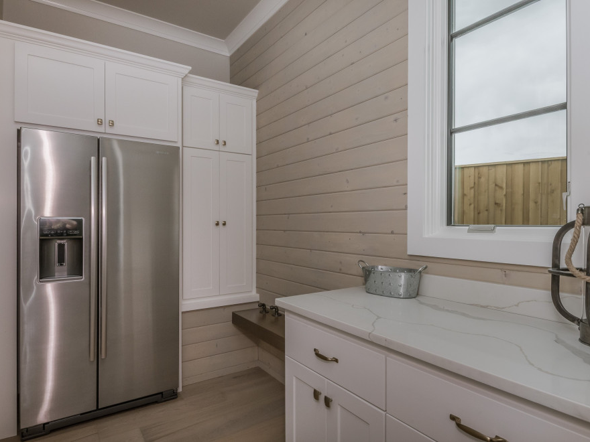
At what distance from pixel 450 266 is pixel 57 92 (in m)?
2.43

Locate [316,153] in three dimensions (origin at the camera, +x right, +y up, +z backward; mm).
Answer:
(140, 454, -2288)

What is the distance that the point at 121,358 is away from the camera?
2189 millimetres

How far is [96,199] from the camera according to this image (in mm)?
2100

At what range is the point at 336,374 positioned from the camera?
1263mm

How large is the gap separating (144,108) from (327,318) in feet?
6.51

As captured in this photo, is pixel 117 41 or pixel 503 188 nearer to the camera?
pixel 503 188

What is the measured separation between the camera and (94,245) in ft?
6.86

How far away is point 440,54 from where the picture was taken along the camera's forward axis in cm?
161

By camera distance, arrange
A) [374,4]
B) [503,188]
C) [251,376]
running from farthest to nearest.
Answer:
1. [251,376]
2. [374,4]
3. [503,188]

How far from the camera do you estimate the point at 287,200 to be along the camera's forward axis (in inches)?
101

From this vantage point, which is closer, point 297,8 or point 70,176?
point 70,176

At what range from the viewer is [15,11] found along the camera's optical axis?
253 centimetres

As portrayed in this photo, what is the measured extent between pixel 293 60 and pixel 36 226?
6.52 ft

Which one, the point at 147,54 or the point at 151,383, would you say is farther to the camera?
the point at 147,54

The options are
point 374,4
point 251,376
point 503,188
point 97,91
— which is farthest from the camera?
point 251,376

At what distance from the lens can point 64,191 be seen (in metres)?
2.01

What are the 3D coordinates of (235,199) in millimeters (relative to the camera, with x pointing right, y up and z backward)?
(-498, 182, -2860)

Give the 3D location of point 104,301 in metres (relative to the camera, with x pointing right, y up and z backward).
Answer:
(-1.19, -0.50, -2.11)

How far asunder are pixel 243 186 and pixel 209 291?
91 centimetres

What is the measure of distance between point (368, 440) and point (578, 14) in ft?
5.13

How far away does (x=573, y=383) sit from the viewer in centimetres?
73

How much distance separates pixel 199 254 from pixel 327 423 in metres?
1.68
